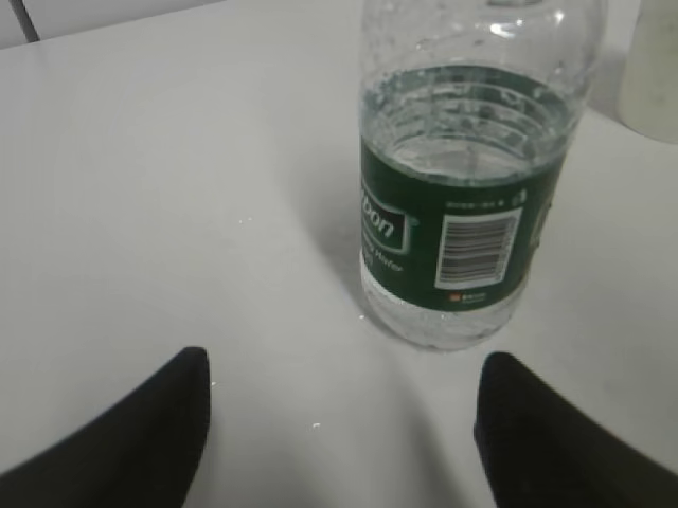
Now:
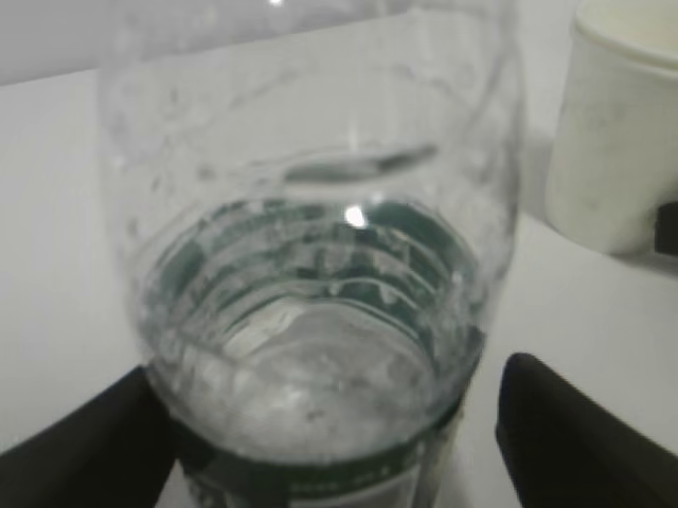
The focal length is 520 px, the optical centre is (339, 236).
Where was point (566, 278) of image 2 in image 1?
[631, 160]
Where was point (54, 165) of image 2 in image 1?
[207, 77]
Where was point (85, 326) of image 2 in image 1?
[261, 186]
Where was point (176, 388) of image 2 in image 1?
on the gripper
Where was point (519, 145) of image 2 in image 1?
[596, 59]
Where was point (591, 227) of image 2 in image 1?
[656, 119]
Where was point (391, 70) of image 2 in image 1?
out of view
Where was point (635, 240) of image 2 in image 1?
out of view
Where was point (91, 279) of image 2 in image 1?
[258, 157]
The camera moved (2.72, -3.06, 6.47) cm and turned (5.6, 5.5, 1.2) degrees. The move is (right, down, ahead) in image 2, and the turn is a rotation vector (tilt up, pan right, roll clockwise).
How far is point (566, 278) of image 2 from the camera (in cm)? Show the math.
Same point in image 1: (631, 160)
Lens distortion: small
Without the rotation = (631, 160) rotated by (-5.6, -5.5, -1.2) degrees = (565, 208)
Disparity in y = 208 - 278 = -70 px
Pixels from centre = 208 - 236 = -28 px
Depth = (focal length * move down - pixels from centre * move ahead) / disparity = (520 * (-3.06) - (-28) * 6.47) / (-70) = (-1591.2 - (-181.16)) / (-70) = -1410.04 / (-70) = 20.1 cm
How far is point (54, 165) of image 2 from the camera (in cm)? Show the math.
Same point in image 1: (207, 77)
Lens distortion: small
Without the rotation = (207, 77) rotated by (-5.6, -5.5, -1.2) degrees = (154, 131)
Disparity in x = 154 - 54 = 100 px
Pixels from centre = 154 - 339 = -185 px
Depth = (focal length * move right - pixels from centre * move ahead) / disparity = (520 * 2.72 - (-185) * 6.47) / 100 = (1414.4 - (-1196.95)) / 100 = 2611.35 / 100 = 26.1 cm
